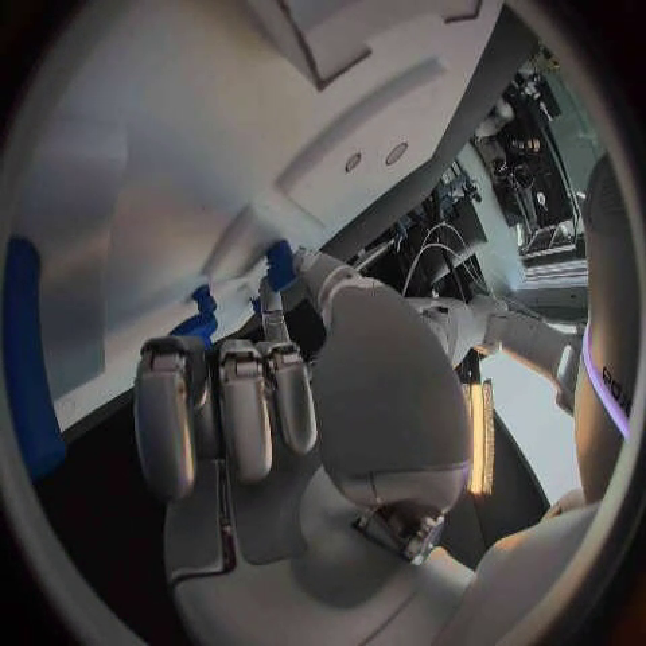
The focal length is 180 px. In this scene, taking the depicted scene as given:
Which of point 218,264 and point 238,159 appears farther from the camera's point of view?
point 218,264

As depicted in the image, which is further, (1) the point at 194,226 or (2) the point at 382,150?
(2) the point at 382,150

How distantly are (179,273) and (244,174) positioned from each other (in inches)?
2.35

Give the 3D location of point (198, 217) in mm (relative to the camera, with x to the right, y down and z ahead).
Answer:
(-54, -38, 66)

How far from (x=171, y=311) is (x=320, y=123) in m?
0.136

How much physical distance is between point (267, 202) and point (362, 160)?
6.8cm

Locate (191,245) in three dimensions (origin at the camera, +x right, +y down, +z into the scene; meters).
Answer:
(-0.066, -0.032, 0.076)

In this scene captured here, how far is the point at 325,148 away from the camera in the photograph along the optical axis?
7.7 centimetres

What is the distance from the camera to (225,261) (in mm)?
103

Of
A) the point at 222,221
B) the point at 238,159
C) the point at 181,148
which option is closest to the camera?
the point at 181,148

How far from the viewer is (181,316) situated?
0.407 ft

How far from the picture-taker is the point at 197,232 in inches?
2.84

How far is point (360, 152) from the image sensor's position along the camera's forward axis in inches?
3.61

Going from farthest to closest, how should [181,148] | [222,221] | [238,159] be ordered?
[222,221], [238,159], [181,148]

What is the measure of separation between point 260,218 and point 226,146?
0.159 feet

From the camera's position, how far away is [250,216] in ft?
0.293

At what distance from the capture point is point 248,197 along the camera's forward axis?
0.260ft

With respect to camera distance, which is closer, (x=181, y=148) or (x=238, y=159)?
(x=181, y=148)

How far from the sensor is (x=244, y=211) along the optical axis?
8.6cm

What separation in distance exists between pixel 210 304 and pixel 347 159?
0.122 meters

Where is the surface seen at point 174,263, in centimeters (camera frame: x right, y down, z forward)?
(-7.6, -2.5, 7.5)

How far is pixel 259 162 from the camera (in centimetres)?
6.5

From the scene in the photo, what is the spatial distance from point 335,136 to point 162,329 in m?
0.161
